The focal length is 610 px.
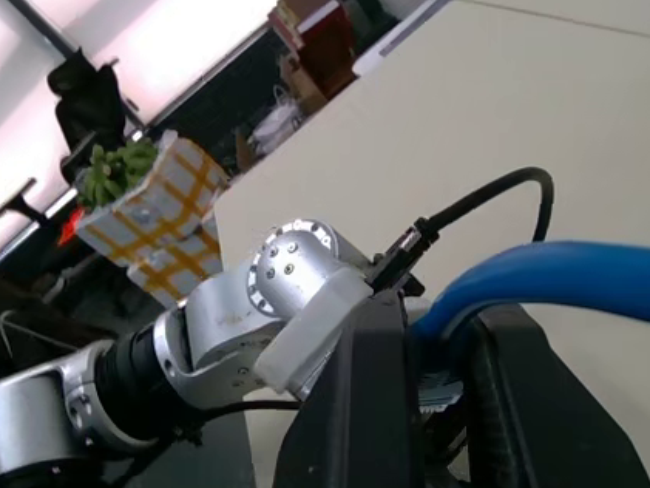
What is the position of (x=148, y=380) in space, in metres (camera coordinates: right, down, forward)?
(-0.092, 0.072, 0.325)

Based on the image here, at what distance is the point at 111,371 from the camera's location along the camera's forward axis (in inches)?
13.14

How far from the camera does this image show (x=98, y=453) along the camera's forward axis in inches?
13.34

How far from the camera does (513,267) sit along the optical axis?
62 millimetres

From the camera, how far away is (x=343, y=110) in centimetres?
75.1

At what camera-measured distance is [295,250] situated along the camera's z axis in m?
0.295

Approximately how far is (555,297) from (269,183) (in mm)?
693

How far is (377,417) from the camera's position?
0.214 feet

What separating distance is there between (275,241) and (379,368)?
9.19 inches

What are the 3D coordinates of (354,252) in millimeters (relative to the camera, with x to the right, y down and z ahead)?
(15, 4, 310)

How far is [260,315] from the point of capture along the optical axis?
0.300 m

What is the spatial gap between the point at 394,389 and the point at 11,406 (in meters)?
0.329

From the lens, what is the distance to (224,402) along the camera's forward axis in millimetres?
335

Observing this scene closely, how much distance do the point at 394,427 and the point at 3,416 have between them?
0.331 meters

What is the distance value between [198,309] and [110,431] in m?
0.082

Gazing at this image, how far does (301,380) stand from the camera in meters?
0.218

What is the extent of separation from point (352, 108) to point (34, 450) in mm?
528

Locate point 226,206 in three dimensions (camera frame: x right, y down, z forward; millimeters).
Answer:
(-122, -47, 772)
